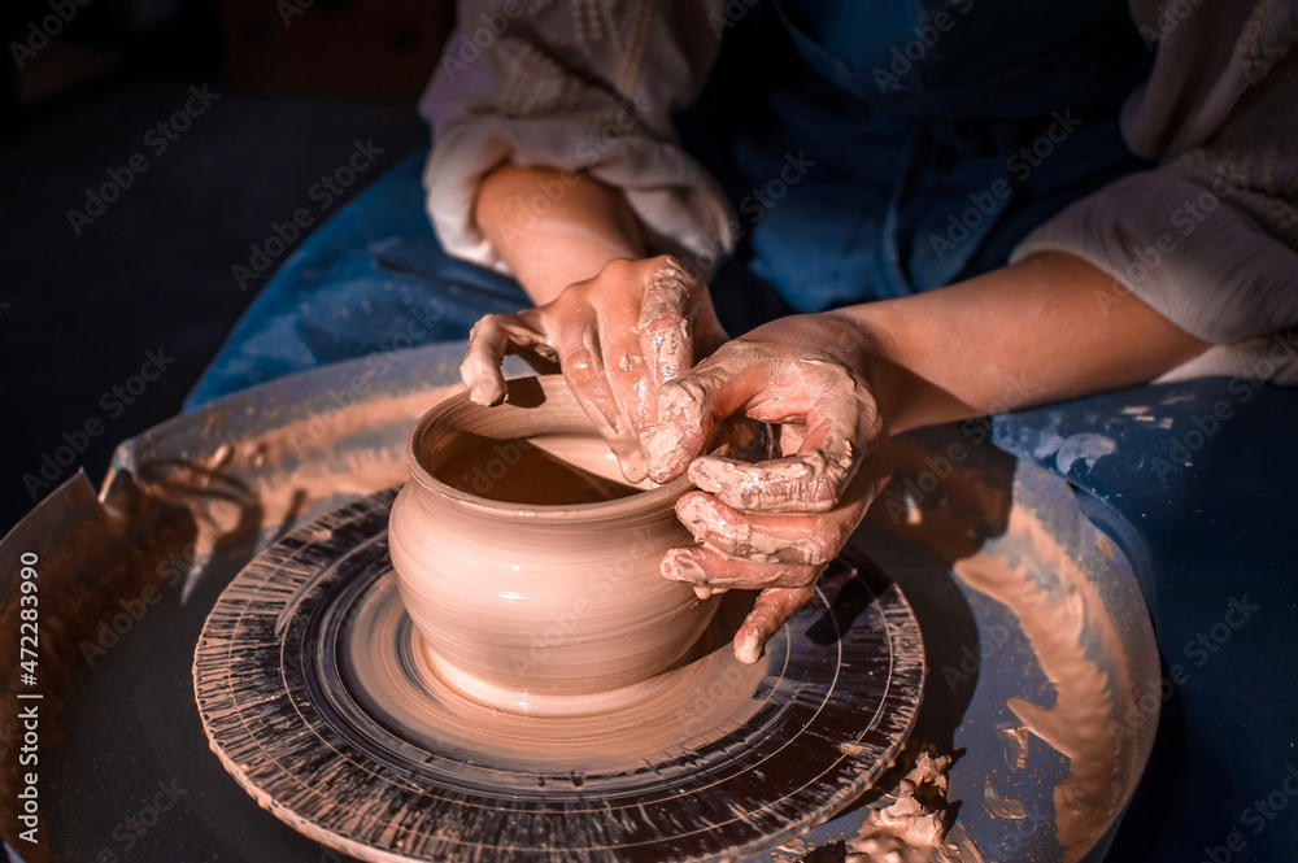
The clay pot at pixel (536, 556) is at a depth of 72.1 centimeters.
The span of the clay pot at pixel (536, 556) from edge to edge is 17.0 centimeters.
